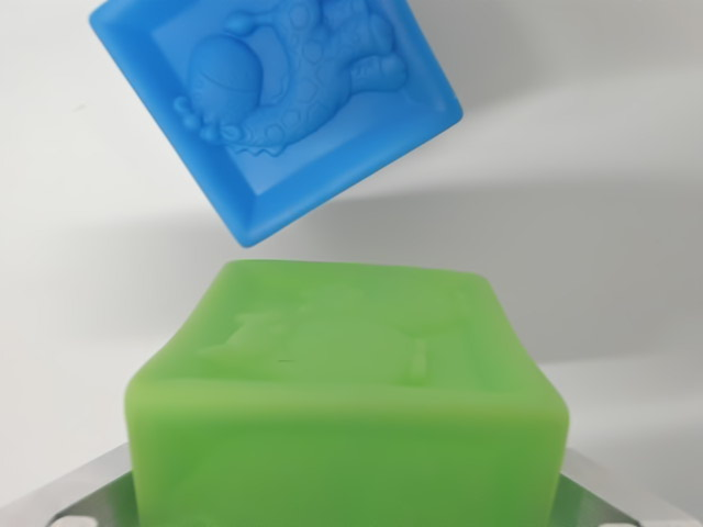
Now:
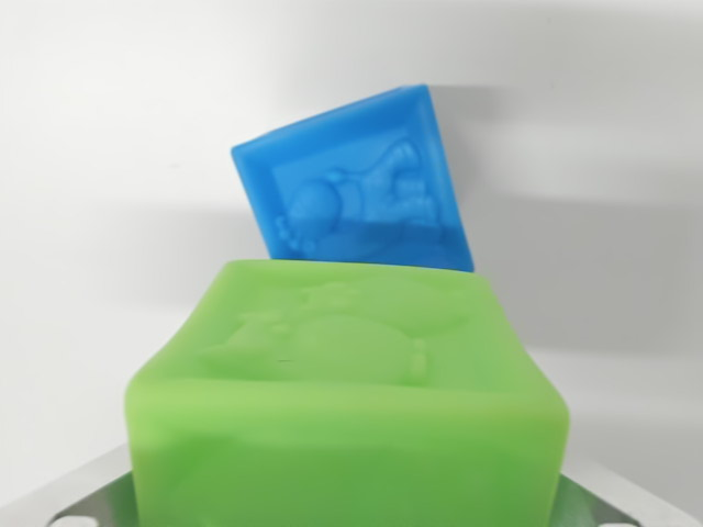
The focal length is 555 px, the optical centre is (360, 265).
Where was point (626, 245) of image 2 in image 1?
[670, 71]
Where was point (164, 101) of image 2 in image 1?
[44, 27]
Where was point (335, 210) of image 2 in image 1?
[252, 72]
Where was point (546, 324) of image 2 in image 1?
[588, 201]
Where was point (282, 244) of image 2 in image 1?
[192, 136]
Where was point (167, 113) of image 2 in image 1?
[52, 41]
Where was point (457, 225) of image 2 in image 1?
[423, 51]
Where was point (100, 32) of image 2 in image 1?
out of view
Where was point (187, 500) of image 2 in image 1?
moved
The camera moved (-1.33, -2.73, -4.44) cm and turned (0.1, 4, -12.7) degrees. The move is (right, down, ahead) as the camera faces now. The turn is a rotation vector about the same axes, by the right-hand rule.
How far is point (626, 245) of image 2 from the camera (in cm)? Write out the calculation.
Same point in image 1: (670, 71)
Lens distortion: small
Corrected for the turn = (670, 71) rotated by (-0.1, -4, 12.7) degrees = (654, 145)
Parallax in y = 145 - 245 = -100 px
Pixels from centre = 145 - 265 = -120 px
Depth = (focal length × move down - pixels from centre × move ahead) / parallax = (555 × (-2.73) - (-120) × (-4.44)) / (-100) = (-1515.15 - 532.8) / (-100) = -2047.95 / (-100) = 20.5 cm
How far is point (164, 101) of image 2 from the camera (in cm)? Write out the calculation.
Same point in image 1: (44, 27)
Lens distortion: small
Corrected for the turn = (44, 27) rotated by (-0.1, -4, 12.7) degrees = (55, -52)
Parallax in y = -52 - 101 = -153 px
Pixels from centre = -52 - 265 = -317 px
Depth = (focal length × move down - pixels from centre × move ahead) / parallax = (555 × (-2.73) - (-317) × (-4.44)) / (-153) = (-1515.15 - 1407.48) / (-153) = -2922.63 / (-153) = 19.1 cm
